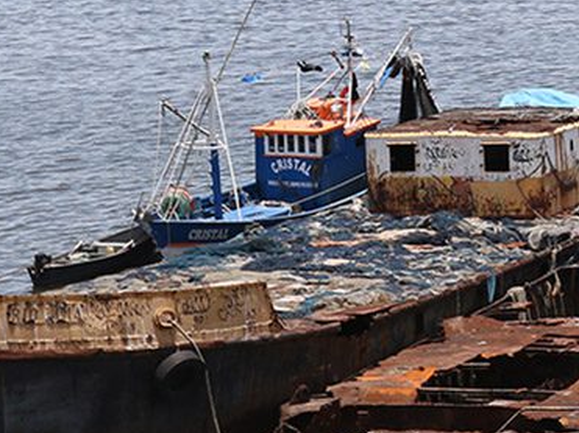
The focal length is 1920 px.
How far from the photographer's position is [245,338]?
27606 millimetres

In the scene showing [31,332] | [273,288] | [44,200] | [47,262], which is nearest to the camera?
[31,332]

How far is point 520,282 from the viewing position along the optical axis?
113 ft

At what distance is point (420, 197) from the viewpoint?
122 ft

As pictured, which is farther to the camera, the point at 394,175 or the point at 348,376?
the point at 394,175

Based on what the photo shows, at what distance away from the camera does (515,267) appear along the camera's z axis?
34.1 m

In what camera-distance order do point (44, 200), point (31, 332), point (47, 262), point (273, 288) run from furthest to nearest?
1. point (44, 200)
2. point (47, 262)
3. point (273, 288)
4. point (31, 332)

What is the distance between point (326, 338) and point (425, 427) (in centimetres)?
320

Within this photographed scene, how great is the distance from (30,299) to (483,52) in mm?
42904

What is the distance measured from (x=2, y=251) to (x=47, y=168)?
350 inches

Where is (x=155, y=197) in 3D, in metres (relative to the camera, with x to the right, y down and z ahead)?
(-2.94, -0.43, 42.38)

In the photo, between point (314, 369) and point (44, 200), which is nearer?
point (314, 369)

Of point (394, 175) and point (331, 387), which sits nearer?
point (331, 387)

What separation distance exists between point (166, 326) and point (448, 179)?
1137 cm

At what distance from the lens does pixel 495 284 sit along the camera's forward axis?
33471 millimetres

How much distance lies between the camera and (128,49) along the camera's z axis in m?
71.1

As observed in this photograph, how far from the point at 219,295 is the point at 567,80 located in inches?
1401

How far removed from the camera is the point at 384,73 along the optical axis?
46.9m

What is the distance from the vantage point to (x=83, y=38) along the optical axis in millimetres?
73712

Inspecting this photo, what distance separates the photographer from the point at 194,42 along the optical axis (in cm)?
7196

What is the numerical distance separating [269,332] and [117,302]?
8.17ft

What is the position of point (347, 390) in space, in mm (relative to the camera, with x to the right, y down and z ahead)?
(829, 2503, 27524)

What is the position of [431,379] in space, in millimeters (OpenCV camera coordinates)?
(2065, 2375, 27799)
